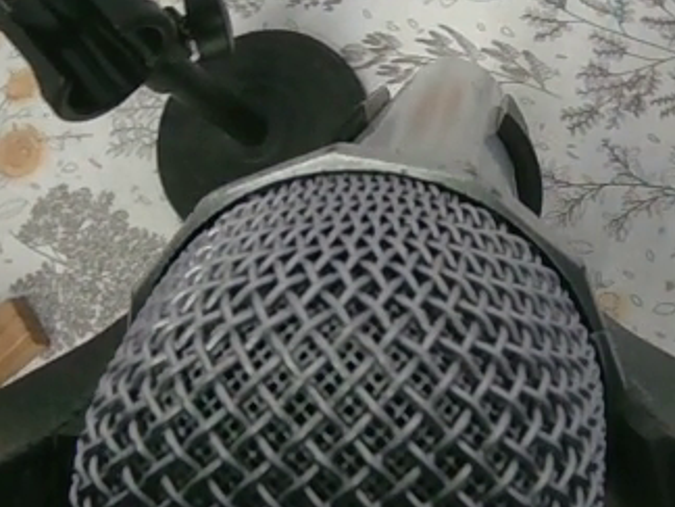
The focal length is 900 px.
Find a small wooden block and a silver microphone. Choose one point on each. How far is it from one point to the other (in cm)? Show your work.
Small wooden block: pixel (3, 343), depth ≈ 45.1 cm
Silver microphone: pixel (340, 460), depth ≈ 7.5 cm
Offset across the image ≈ 19.3 cm
Depth offset = 45.1 − 7.5 = 37.6 cm
Total distance = √(offset across the image² + depth offset²) = √(19.3² + 37.6²) = 42.3 cm
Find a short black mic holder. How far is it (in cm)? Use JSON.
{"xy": [261, 88], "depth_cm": 44.2}
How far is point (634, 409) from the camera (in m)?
0.084
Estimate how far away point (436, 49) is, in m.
0.450
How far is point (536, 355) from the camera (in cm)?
8.4
